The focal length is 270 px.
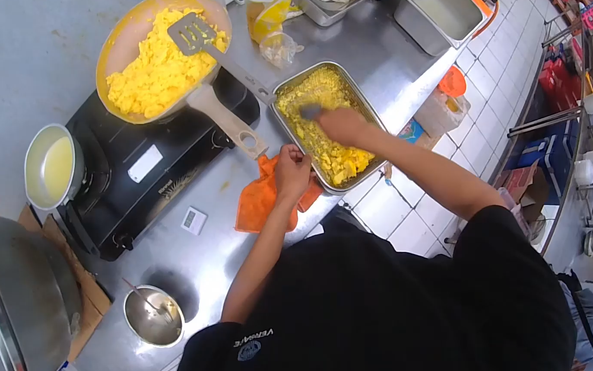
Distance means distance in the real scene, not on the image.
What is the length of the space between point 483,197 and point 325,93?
47.7cm

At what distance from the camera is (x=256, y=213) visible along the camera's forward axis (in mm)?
644

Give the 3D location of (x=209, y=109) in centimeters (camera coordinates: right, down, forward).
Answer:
(-14.5, -12.7, 41.4)

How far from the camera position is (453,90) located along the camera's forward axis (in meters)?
1.277

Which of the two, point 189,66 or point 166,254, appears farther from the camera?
point 166,254

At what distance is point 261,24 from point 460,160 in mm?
1670

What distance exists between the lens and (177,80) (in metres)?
0.458

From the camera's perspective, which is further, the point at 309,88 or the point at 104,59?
the point at 309,88

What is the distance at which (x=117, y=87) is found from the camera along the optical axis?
44.3 cm

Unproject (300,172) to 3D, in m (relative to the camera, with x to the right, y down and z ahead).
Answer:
(0.009, -0.026, 0.524)

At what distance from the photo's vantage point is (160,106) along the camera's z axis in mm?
459

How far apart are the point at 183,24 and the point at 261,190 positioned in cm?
42.9

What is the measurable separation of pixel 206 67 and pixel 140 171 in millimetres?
272

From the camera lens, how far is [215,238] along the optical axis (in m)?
0.629

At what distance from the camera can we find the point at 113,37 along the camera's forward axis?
1.350 ft

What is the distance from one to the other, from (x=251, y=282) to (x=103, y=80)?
51.6 centimetres

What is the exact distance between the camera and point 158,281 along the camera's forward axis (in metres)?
0.613

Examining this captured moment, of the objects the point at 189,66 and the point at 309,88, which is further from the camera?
the point at 309,88

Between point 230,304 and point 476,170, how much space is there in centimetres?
194.0

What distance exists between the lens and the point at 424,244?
5.084 feet

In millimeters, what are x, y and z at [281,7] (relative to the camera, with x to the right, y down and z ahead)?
(-34, -409, 512)
